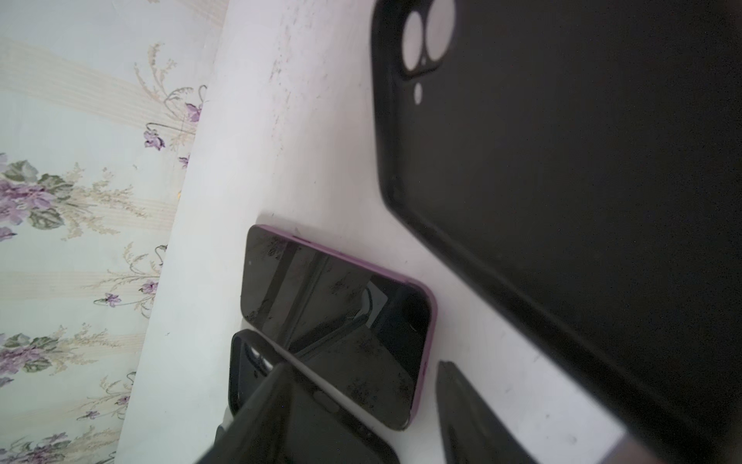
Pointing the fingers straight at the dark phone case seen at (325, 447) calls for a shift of 0.025 m to the left and 0.097 m down.
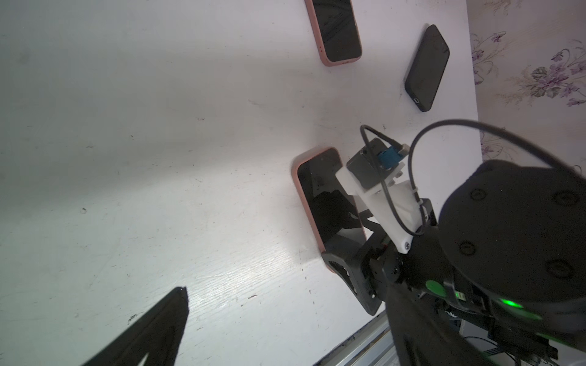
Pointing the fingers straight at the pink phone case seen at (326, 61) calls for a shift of 0.050 m to the right and 0.097 m up.
